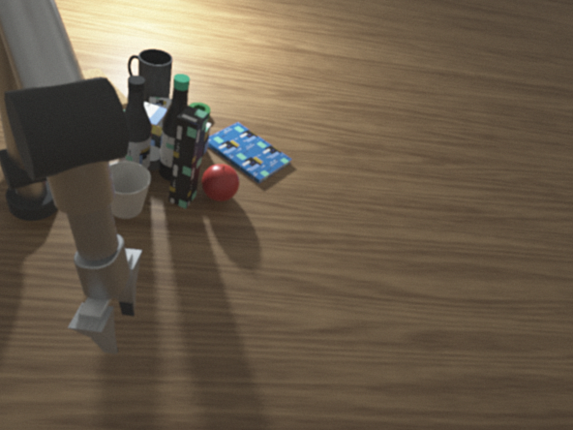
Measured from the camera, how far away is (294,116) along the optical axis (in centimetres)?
121.4

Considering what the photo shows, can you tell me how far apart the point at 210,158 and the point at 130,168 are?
8.87 inches

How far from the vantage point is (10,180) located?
2.241 feet

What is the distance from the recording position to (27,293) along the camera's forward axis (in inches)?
26.34

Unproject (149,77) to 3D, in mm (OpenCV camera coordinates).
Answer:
(-331, -332, 1038)

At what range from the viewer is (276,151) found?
106.7 cm

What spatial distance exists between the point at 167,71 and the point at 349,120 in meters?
0.519

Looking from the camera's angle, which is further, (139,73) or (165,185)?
(139,73)

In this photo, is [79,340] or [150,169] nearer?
[79,340]

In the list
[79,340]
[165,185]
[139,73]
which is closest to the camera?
[79,340]

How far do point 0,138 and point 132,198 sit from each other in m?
0.374

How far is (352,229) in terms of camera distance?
967 mm

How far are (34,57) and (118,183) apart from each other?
529 mm

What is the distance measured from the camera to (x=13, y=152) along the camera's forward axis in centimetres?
65.5

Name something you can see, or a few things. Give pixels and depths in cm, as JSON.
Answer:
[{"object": "cup", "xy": [129, 182], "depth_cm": 84.5}, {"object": "bottle", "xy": [137, 123], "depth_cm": 78.5}, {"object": "box", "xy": [187, 155], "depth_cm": 78.8}, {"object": "book", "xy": [248, 152], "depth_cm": 103.8}]

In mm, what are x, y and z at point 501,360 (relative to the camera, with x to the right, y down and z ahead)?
(373, 255, 834)

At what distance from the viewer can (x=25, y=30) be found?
0.334 metres

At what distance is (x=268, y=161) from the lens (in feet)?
3.394
